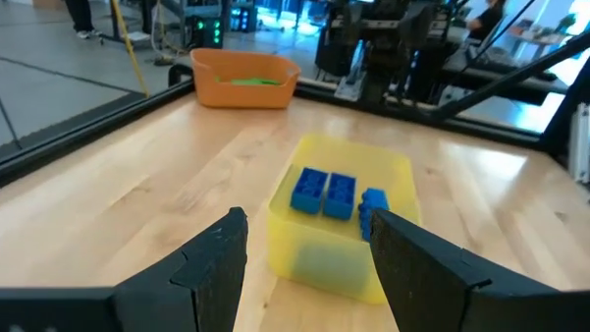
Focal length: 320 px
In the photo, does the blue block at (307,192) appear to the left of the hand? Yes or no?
no
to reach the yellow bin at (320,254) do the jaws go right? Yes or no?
yes
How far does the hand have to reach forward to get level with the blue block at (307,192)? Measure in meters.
The blue block at (307,192) is 0.228 meters ahead.
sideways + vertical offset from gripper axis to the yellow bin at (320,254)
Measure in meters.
The gripper should go 0.023 meters to the right and 0.092 meters down.
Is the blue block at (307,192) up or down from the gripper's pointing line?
For pointing at the blue block at (307,192), the required vertical shift in gripper coordinates is down.
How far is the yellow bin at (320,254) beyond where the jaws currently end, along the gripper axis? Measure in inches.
4.5 inches in the pointing direction.
